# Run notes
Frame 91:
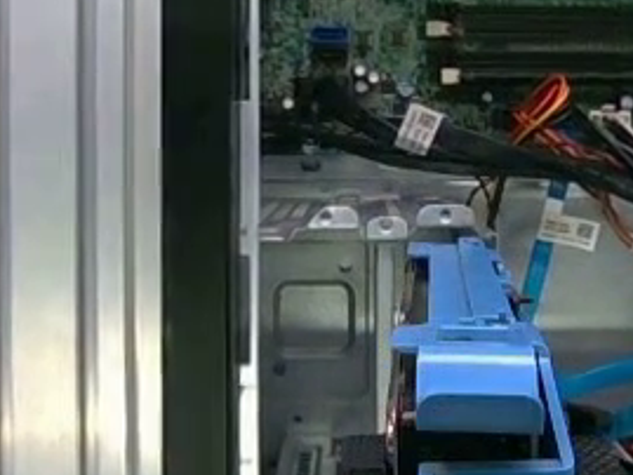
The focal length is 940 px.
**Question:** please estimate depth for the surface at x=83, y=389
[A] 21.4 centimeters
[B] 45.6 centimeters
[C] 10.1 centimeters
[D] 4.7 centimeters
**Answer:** B

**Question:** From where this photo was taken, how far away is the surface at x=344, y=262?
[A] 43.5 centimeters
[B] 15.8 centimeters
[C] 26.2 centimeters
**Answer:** A

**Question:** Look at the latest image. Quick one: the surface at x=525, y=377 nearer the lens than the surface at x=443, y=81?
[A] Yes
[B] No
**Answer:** A

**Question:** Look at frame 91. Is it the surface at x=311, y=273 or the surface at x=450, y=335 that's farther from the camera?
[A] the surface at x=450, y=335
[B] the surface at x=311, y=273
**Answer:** B

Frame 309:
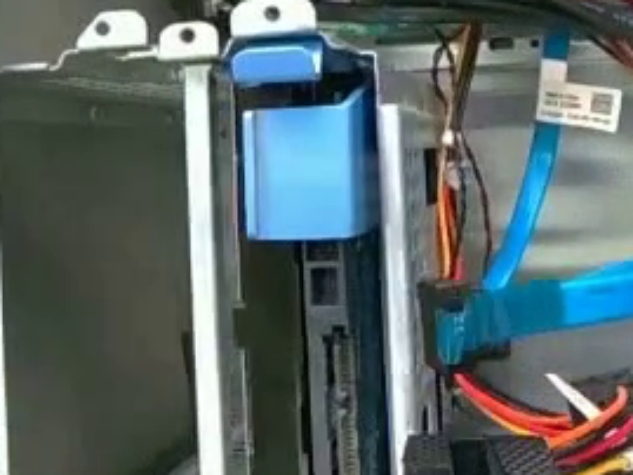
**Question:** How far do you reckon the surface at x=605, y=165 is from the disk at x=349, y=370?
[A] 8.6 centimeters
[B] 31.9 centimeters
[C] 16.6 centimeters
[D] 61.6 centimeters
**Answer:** C

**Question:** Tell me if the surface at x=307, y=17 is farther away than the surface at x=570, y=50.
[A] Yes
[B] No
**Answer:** B

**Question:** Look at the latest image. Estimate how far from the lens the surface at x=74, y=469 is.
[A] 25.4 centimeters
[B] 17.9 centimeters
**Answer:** A

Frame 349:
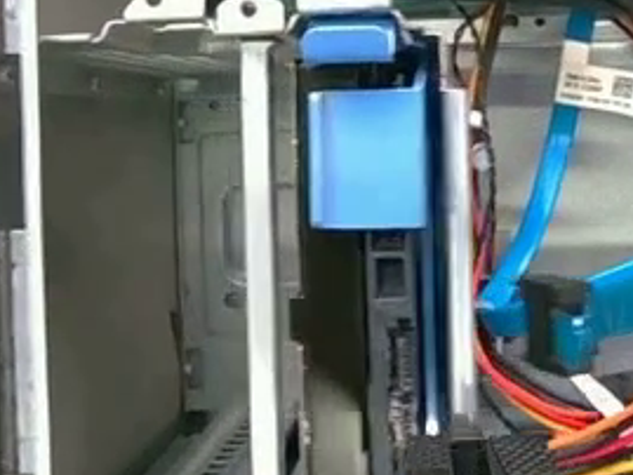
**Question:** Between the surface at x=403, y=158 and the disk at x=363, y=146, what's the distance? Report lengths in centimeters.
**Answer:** 0.8 centimeters

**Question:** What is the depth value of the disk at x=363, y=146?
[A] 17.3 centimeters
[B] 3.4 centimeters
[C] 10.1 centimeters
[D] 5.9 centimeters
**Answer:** A

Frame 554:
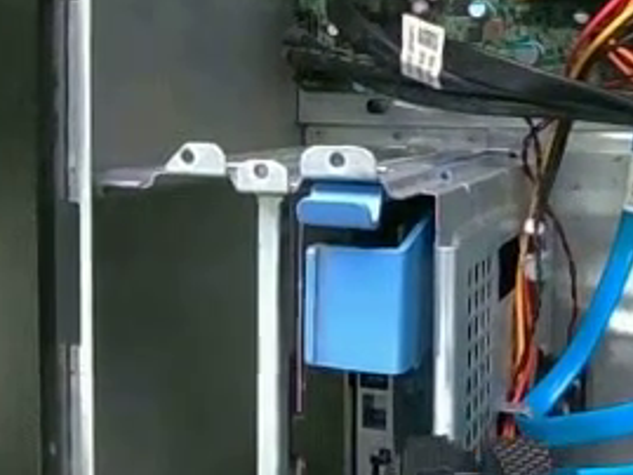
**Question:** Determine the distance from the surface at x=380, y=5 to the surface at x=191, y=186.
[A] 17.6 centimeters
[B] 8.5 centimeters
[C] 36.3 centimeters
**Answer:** B

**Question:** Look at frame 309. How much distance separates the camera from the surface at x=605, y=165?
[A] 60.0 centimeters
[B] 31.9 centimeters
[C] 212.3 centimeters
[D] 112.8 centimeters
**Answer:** B

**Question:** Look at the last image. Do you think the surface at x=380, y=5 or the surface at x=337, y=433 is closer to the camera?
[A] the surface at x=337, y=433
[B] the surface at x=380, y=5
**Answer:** A

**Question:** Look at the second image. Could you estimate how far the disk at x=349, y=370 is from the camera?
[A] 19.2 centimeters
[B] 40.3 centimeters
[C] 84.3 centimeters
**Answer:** A

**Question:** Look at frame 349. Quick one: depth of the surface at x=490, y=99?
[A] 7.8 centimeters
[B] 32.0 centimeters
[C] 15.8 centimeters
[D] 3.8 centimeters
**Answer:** B

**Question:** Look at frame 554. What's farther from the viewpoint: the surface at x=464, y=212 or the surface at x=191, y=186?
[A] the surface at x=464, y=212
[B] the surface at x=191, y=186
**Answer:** B

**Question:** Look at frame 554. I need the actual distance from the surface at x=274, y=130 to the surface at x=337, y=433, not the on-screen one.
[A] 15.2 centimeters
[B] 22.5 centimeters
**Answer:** A

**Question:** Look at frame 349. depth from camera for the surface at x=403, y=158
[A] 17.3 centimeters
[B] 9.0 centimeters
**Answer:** A

